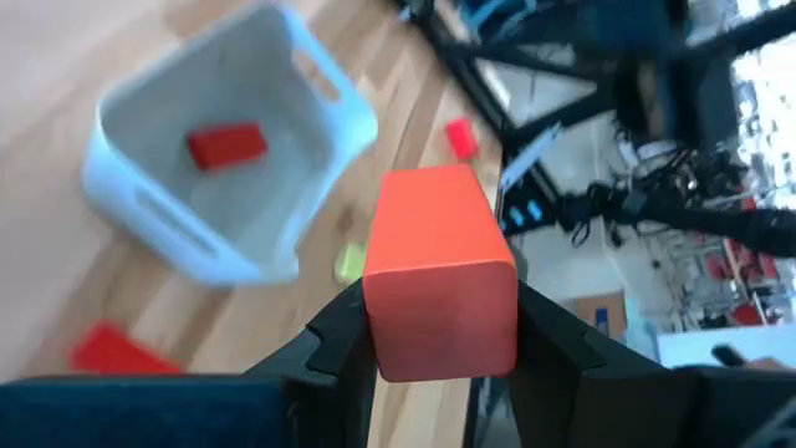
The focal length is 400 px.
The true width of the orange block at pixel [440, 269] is 3.0 cm.
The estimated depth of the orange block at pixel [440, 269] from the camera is 8.1 cm.
